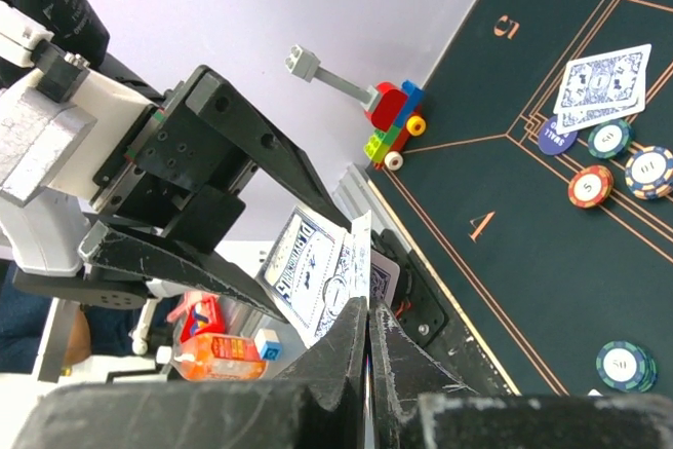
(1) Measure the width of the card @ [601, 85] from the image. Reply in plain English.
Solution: The card @ [601, 85]: about 86 millimetres.
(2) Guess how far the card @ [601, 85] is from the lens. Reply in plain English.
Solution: The camera is 458 millimetres from the card @ [601, 85].
